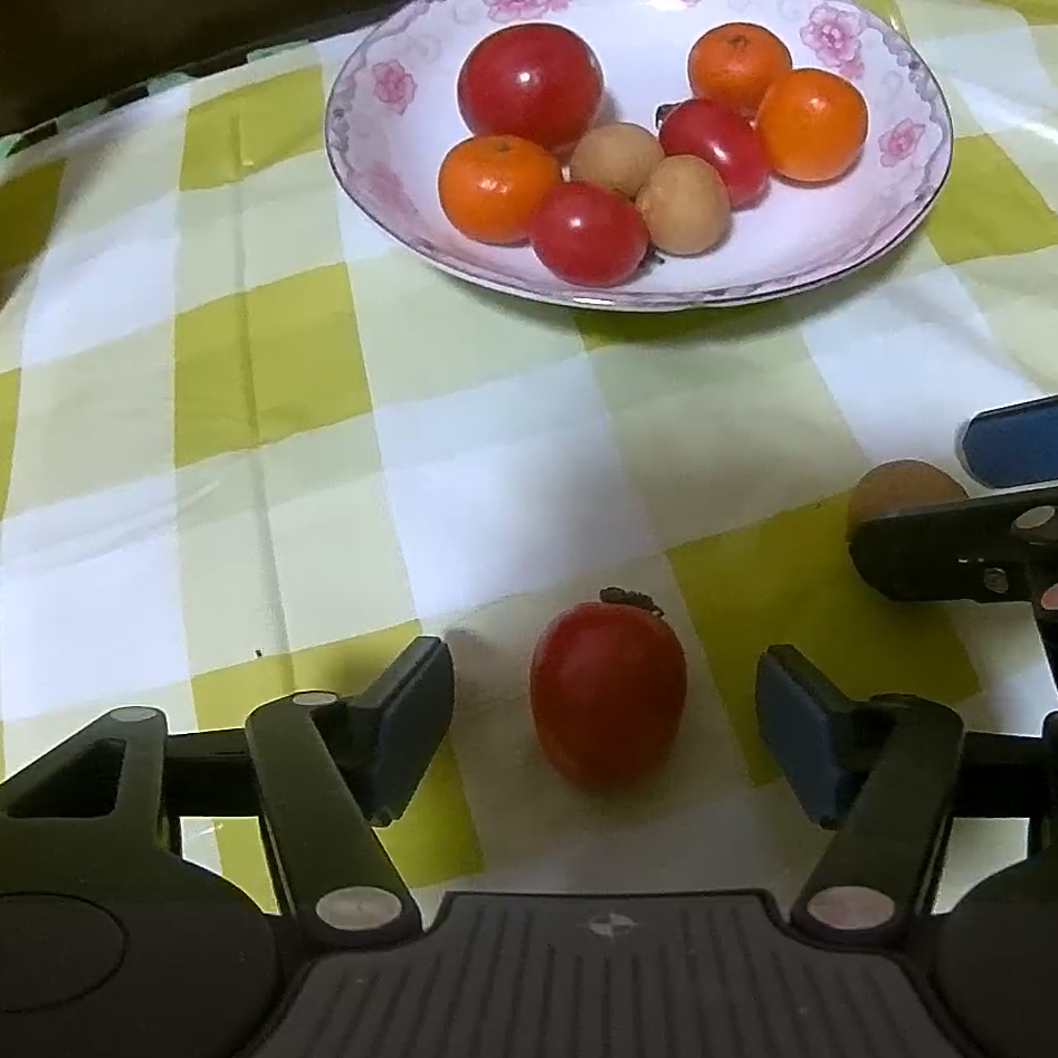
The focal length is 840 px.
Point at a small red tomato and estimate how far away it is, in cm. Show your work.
Pixel: (609, 669)
Edges: (567, 610), (650, 770)
Size in pixels = √((650 - 567)² + (770 - 610)²) = 180 px
Physical size ≈ 3.5 cm
Depth = focal length × physical size / size in pixels = 840 × 3.5 / 180 = 16.3 cm
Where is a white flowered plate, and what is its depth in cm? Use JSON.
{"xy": [640, 3], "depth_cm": 27.6}
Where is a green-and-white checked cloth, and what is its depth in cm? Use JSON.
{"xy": [230, 447], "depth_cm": 20.0}
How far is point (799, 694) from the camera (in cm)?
12.0
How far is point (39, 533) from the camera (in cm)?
18.6
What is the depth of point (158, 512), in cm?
19.0
